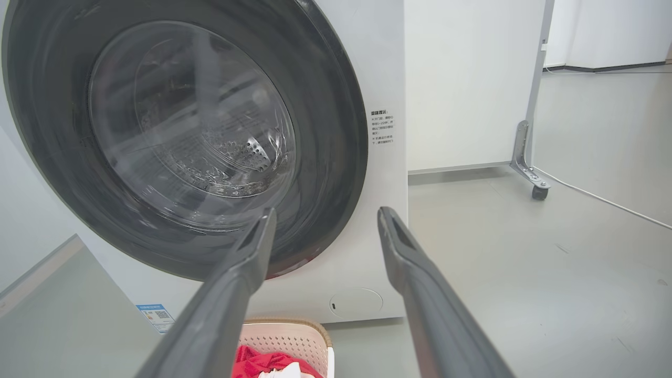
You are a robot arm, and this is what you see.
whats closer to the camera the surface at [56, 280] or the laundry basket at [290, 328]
the laundry basket at [290, 328]
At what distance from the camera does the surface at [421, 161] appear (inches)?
41.7 inches
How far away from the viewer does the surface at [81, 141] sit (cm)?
36.5 centimeters
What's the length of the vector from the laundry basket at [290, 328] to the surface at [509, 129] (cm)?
105.3 centimeters
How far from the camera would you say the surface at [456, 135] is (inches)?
39.2 inches
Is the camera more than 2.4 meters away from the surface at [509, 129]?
nope
